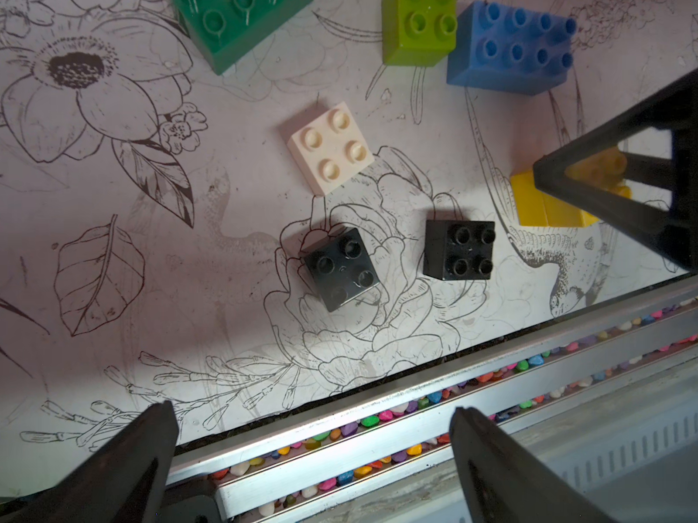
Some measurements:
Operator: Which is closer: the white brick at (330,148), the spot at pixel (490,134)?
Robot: The white brick at (330,148)
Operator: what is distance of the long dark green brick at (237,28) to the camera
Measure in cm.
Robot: About 12.3 centimetres
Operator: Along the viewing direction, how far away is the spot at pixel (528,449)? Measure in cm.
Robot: About 22.9 centimetres
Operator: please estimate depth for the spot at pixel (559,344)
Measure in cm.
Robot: About 22.9 centimetres
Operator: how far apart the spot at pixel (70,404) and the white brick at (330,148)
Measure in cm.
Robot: About 18.0 centimetres
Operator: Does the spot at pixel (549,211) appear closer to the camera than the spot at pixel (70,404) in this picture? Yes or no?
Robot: No
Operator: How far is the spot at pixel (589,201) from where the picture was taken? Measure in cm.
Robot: About 15.4 centimetres
